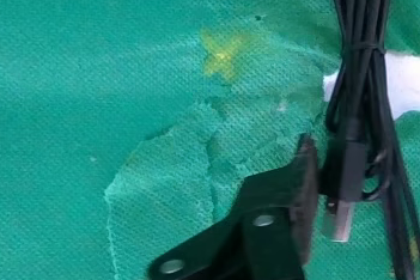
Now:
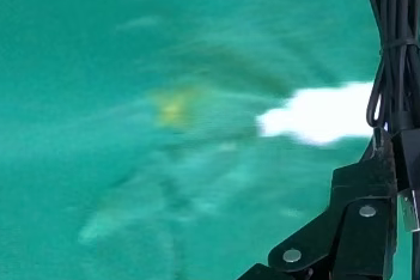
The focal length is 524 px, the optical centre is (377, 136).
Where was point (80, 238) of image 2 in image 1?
[104, 195]
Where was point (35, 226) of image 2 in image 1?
[52, 176]
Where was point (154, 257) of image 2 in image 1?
[187, 227]
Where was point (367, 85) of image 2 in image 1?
out of view
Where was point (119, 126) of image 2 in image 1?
[159, 69]
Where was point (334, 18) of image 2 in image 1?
out of view
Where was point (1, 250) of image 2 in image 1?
[12, 199]
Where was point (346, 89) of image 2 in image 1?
out of view
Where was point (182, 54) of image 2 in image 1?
out of view
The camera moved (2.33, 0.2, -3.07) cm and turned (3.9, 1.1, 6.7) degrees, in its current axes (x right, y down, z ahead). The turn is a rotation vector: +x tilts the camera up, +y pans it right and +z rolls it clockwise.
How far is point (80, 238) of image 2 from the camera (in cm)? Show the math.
Same point in image 1: (104, 195)
Lens distortion: small
Corrected for the turn = (104, 195) rotated by (-3.9, -1.1, -6.7) degrees = (99, 265)
Parallax in y = 265 − 238 = 27 px
Pixels from centre = 265 − 136 = 129 px
Depth = (focal length × move down − pixels from centre × move ahead) ÷ parallax = (524 × 0.2 − 129 × (-3.07)) ÷ 27 = (104.8 − (-396.03)) ÷ 27 = 500.83 ÷ 27 = 18.5 cm
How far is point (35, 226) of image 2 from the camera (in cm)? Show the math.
Same point in image 1: (52, 176)
Lens distortion: too large to triangulate
Depth by eye ≈ 18.4 cm
